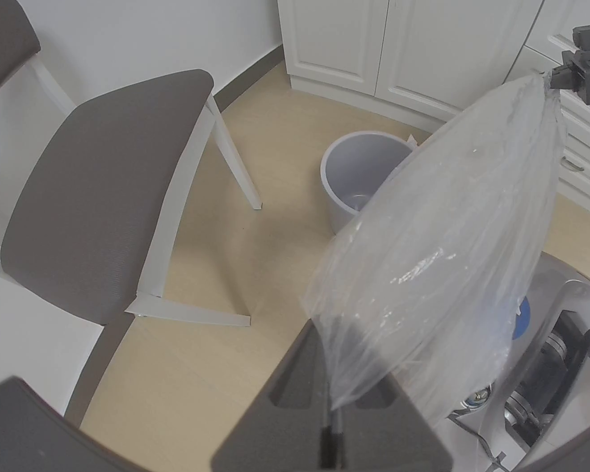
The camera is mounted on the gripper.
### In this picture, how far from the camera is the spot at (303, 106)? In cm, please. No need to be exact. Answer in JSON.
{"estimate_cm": 87}

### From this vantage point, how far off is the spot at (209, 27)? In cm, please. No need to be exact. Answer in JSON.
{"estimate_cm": 61}

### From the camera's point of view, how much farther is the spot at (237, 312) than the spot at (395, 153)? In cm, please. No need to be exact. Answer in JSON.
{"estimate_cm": 12}

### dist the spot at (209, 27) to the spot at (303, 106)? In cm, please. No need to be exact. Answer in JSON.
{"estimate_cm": 49}

